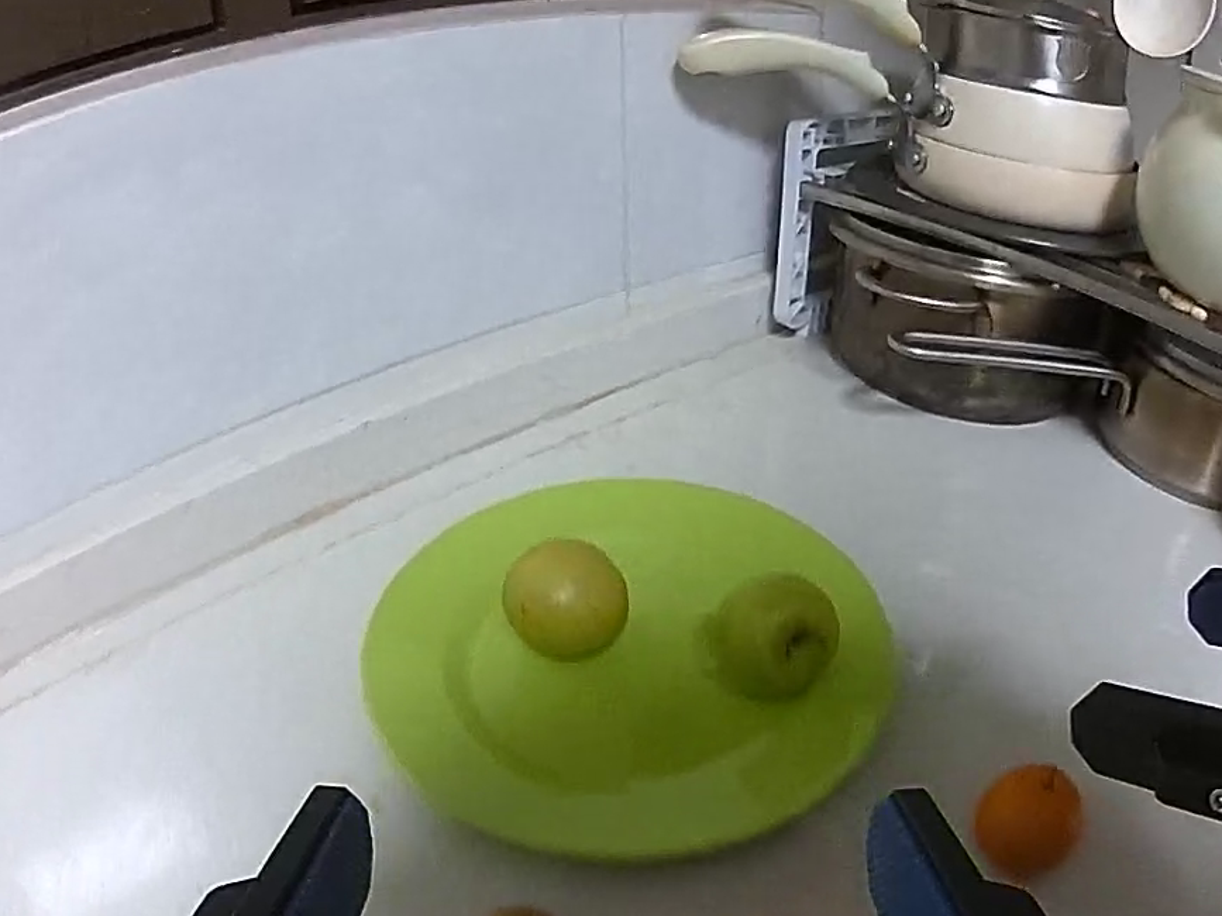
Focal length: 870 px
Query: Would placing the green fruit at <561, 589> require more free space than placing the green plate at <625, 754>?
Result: no
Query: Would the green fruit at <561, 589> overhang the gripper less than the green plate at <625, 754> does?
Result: yes
